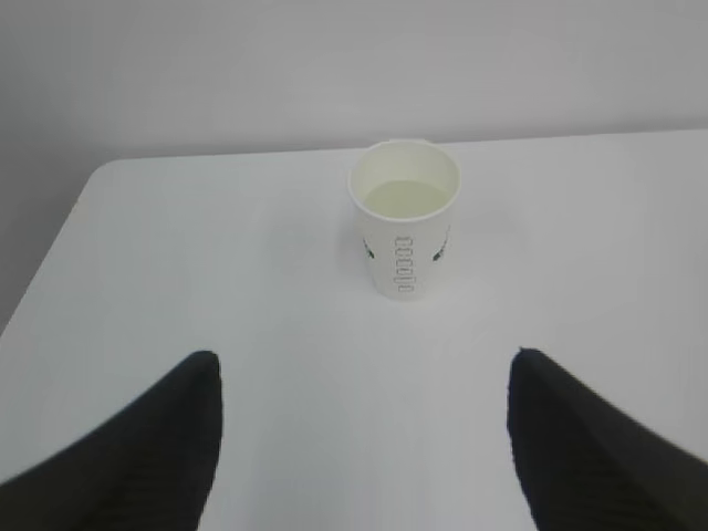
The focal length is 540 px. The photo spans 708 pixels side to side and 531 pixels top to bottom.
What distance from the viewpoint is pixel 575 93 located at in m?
0.575

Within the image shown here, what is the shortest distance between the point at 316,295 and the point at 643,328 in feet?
0.854

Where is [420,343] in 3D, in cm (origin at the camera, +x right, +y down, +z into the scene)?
(5.3, 7.6, 43.1)

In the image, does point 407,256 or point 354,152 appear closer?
point 407,256

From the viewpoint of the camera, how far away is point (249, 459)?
1.244ft

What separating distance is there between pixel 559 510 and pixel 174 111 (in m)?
0.584

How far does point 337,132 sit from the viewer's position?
0.616 meters

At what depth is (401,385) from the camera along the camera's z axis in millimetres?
407

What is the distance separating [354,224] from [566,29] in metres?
0.271

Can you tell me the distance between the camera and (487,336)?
43.0 centimetres

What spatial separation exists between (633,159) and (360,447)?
15.65 inches

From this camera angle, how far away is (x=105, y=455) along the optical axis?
0.253 feet

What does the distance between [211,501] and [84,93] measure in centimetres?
43.3

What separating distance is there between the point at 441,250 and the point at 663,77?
1.104 feet

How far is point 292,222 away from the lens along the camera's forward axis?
0.534 meters

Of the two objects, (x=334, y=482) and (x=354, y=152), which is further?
(x=354, y=152)

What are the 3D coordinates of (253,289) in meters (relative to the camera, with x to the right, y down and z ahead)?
(-0.089, 0.037, 0.482)

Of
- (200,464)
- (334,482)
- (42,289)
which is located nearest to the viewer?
(200,464)

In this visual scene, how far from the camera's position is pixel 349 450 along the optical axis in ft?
1.238

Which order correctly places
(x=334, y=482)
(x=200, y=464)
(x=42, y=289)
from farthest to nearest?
(x=42, y=289) > (x=334, y=482) > (x=200, y=464)

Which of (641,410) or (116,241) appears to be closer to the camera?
(641,410)

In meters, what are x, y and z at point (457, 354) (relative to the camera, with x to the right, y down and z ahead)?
(0.080, 0.083, 0.421)

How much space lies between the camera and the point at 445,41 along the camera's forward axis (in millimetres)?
526
